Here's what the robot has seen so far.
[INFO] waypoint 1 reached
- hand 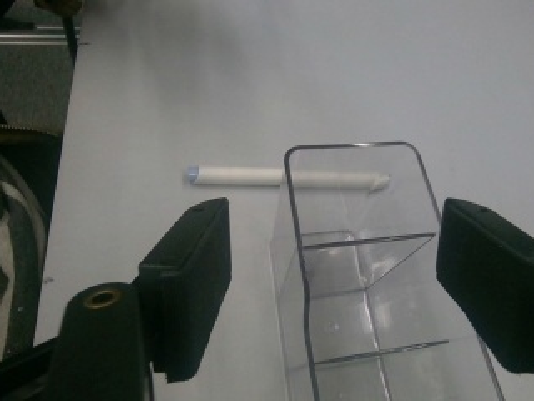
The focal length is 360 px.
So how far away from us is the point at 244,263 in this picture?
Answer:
23.5cm, roughly.
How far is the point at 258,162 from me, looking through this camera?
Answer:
26.9cm, roughly.
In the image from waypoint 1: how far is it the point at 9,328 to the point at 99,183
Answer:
Around 9.9cm.
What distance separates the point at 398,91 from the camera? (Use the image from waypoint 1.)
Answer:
Depth: 31.6cm.
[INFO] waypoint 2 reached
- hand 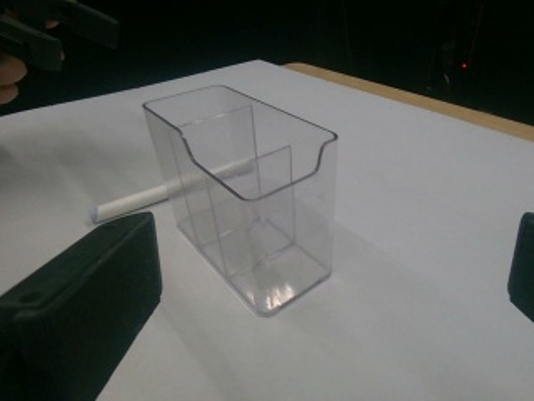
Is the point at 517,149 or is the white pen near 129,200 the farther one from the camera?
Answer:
The point at 517,149 sits farther back.
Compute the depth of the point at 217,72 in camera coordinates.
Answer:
Depth: 68.5cm.
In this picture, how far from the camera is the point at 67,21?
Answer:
I'd estimate 33.6cm.
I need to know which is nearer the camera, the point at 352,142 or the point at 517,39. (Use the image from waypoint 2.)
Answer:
That's the point at 352,142.
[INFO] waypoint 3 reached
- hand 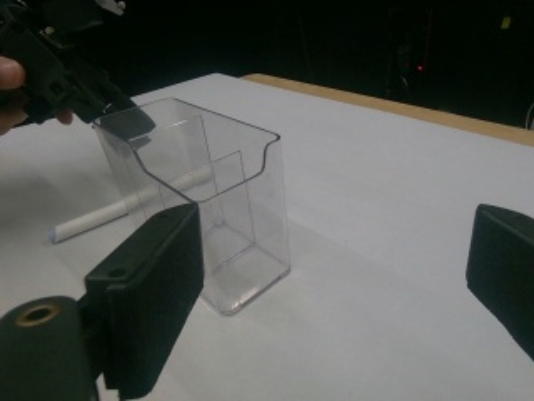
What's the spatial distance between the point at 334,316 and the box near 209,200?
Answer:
They're about 10.6cm apart.
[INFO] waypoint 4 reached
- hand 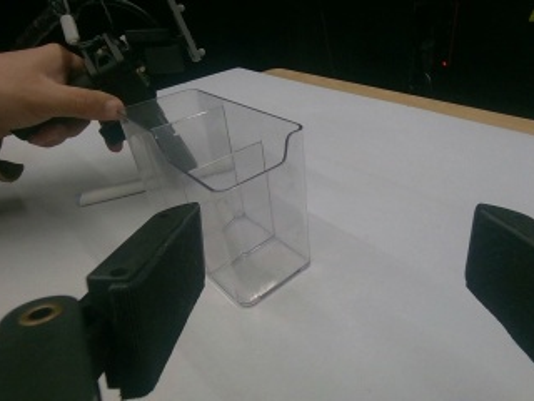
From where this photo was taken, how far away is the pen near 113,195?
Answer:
It's about 35.4cm away.
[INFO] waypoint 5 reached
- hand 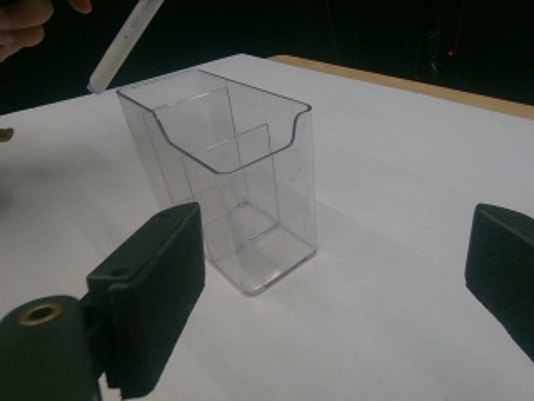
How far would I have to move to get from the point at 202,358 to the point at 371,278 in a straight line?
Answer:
Around 10.7cm, point to point.
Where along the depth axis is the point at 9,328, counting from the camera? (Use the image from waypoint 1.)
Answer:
22.2cm, roughly.
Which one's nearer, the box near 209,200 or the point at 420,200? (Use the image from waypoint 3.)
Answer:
The box near 209,200, I think.
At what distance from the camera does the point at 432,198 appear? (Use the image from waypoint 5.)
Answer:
Close to 27.9cm.
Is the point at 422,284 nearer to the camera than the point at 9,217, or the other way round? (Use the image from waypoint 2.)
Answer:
The point at 422,284 sits closer.
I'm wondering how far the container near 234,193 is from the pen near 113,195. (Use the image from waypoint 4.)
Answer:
Straight line: 21.6cm.
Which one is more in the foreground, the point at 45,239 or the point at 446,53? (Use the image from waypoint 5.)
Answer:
It looks like the point at 45,239 is nearer.
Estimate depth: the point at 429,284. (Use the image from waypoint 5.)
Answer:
Somewhere near 20.9cm.
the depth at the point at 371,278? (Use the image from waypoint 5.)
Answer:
Estimated at 21.8cm.
